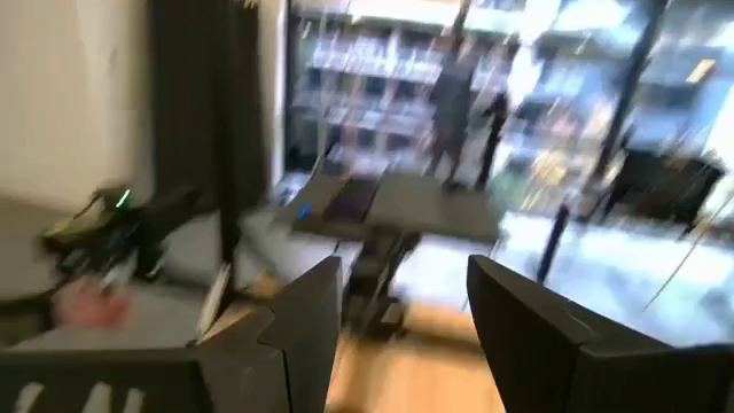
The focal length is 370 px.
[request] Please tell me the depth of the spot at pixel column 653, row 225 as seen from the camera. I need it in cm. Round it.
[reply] 233
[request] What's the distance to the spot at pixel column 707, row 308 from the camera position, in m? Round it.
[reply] 3.15
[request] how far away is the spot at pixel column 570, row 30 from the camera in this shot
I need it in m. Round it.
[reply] 3.04
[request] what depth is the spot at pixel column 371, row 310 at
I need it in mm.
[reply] 695
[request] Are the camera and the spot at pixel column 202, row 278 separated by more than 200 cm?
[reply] no
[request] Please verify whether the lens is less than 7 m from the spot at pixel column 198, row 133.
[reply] yes
